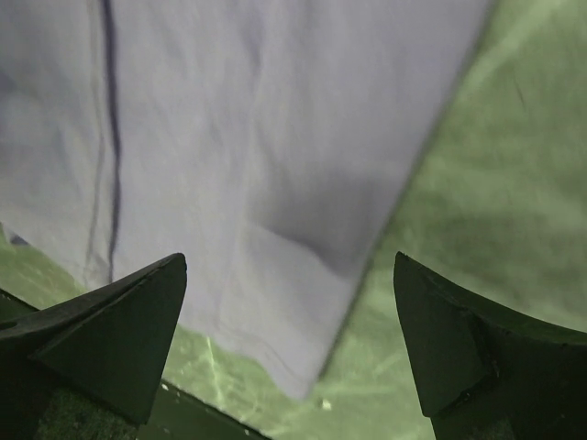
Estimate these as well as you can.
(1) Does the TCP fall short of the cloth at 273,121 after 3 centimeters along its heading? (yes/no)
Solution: Yes.
